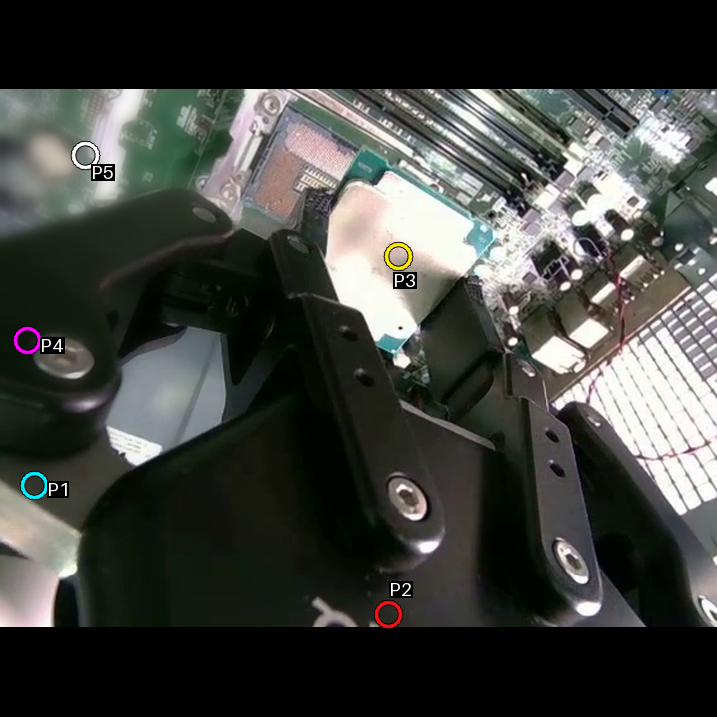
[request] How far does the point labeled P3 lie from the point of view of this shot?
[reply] Approximately 0.149 meters.
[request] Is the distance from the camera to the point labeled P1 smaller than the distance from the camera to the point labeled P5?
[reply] Yes.
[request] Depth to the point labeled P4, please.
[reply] Approximately 0.062 meters.
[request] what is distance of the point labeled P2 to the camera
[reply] Approximately 0.062 meters.
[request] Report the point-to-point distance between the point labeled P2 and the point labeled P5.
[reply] Approximately 0.251 meters.
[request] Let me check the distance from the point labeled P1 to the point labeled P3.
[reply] Approximately 0.112 meters.
